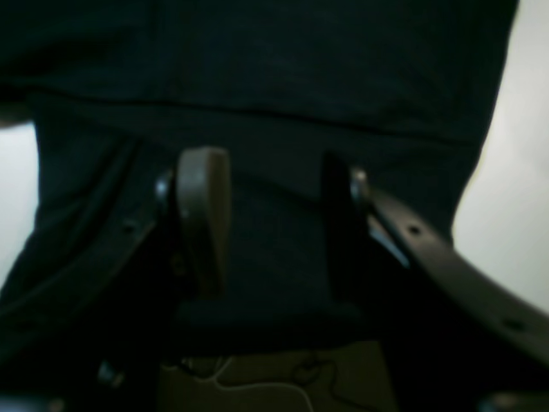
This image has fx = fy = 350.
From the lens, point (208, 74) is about 8.0 inches away.
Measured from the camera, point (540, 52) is 10.0 inches away.
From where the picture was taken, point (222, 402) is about 6.4 inches away.
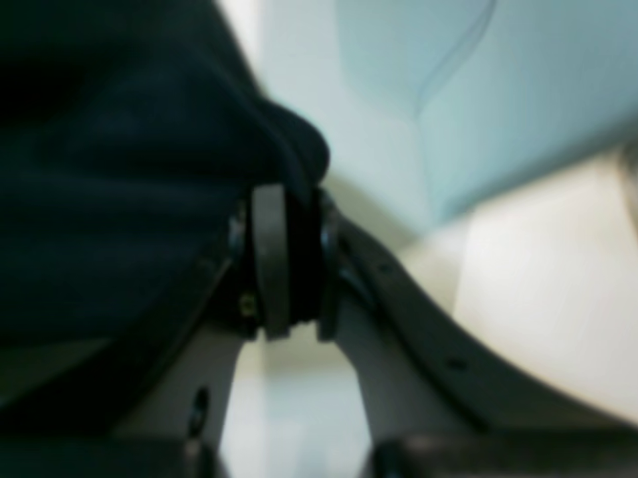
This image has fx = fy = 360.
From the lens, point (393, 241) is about 10.1 inches away.
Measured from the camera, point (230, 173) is 8.3 inches away.
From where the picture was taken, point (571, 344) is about 10.8 inches away.
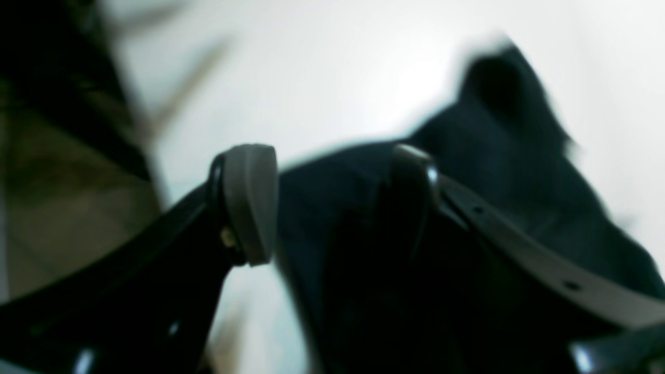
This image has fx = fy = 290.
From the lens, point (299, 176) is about 7.3 inches away.
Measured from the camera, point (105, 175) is 46.3 inches away.
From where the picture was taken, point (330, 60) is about 9.6 inches away.
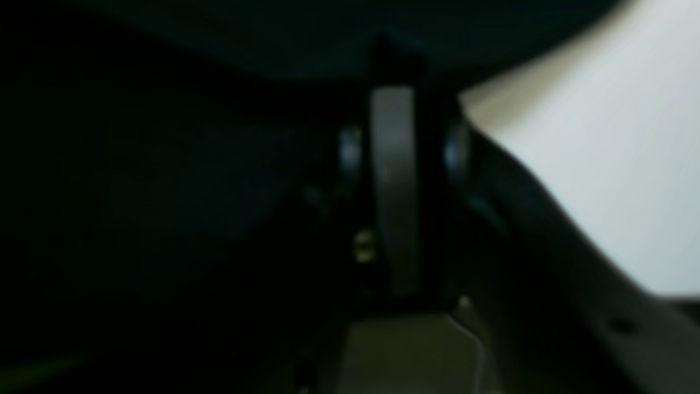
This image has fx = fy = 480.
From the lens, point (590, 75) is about 4.4 inches away.
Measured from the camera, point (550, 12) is 4.1 inches away.
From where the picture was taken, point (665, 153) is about 4.6 inches away.
